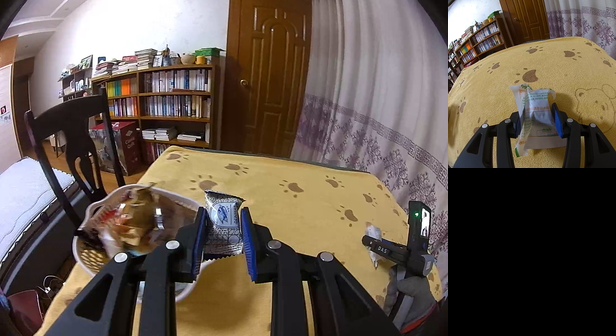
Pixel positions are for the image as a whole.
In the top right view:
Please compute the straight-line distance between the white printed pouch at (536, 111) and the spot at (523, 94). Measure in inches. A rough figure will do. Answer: About 1 in
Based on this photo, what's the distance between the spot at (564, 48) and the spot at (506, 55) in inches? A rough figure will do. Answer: About 9 in
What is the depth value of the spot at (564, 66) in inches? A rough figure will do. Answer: About 7 in
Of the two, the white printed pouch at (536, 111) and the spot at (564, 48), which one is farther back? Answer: The spot at (564, 48)
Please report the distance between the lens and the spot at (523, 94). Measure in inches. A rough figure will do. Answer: About 4 in
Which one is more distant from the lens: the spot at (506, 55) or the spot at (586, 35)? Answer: The spot at (586, 35)
